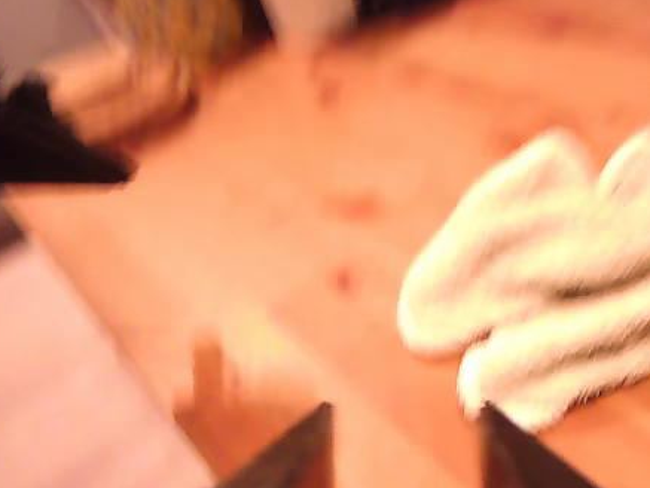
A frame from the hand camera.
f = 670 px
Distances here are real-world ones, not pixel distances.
> I'm wondering how far point (271,214) is from point (558,334). Reply in plain English.
Point (558,334) and point (271,214) sit about 28.8 cm from each other.
> How far into the scene is point (366,69), counting from the camera? Reply in plain English.
The depth of point (366,69) is 74.9 cm.
> What distance separates point (583,40) from the camera? Reply in plain English.
Point (583,40) has a depth from the camera of 66.6 cm.
> How far from the camera would you say point (231,118) is? Reply in plain English.
In camera coordinates, point (231,118) has a depth of 73.8 cm.
> Estimate how far from the lens point (271,214) is. Reply in plain English.
Point (271,214) lies at roughly 57.1 cm from the camera.
> Quick one: depth of point (558,334)? Reply in plain English.
Point (558,334) appears at a camera distance of 34.8 cm.
> Need the farther of point (156,286) and point (258,478) from the camera. Reply in plain English.
Of the pair point (156,286) and point (258,478), the one farther out is point (156,286).
